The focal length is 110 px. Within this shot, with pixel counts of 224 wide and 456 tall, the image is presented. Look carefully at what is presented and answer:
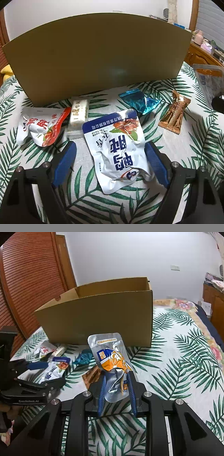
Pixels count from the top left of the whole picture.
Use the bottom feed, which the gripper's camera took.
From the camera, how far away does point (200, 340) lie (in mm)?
201

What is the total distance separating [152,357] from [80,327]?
0.169m

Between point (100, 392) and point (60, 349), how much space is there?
21.5 centimetres

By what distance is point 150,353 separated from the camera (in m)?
0.210

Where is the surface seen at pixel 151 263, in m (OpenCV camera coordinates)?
(0.660, -1.379, 1.339)

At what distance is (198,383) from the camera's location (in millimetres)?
130

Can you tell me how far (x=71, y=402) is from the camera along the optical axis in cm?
7.0

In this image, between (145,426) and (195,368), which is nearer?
(145,426)

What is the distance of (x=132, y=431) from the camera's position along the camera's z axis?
0.347 feet

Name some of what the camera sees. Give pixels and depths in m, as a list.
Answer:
- silver-and-orange pouch (112, 359): 0.116 m
- cardboard box (102, 314): 0.194 m

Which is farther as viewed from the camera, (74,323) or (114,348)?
(74,323)

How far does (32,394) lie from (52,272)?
1.214 m

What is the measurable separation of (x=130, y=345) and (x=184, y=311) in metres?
0.279

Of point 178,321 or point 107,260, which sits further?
point 107,260

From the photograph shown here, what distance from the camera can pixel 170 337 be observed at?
0.764 feet

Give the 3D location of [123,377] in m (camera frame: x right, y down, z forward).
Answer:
(0.013, 0.037, 0.115)

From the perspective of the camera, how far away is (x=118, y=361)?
0.392 ft

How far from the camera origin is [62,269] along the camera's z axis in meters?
0.909
